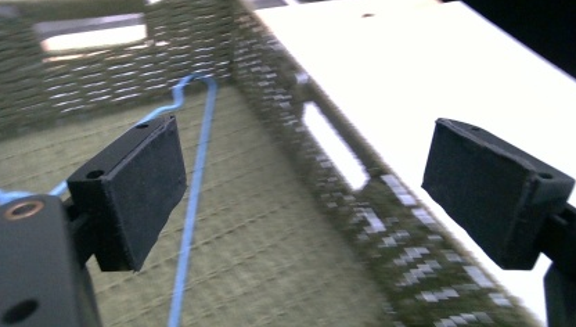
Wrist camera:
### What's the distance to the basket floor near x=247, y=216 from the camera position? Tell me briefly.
Approximately 27 cm.

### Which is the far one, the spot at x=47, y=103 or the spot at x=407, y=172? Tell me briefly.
The farther one is the spot at x=407, y=172.

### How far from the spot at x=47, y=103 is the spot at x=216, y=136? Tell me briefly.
Looks like 16 cm.

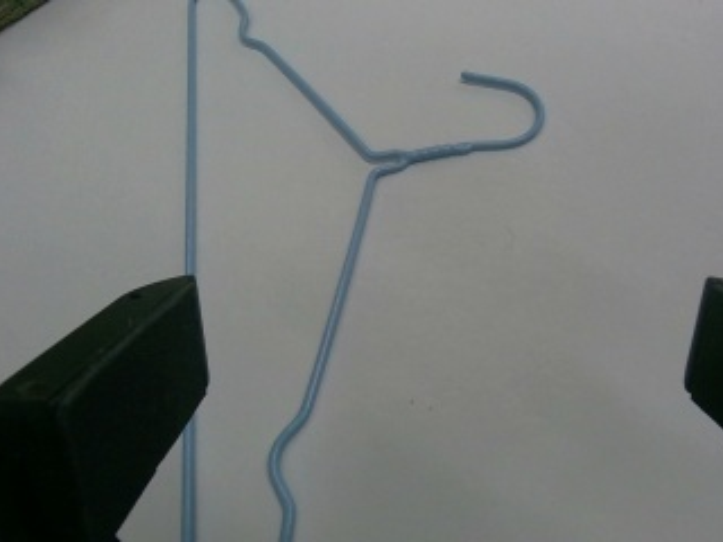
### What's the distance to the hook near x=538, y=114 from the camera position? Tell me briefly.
Approximately 26 cm.

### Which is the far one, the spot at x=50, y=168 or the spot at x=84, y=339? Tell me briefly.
The farther one is the spot at x=50, y=168.

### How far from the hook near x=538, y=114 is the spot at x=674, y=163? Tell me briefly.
Looks like 7 cm.

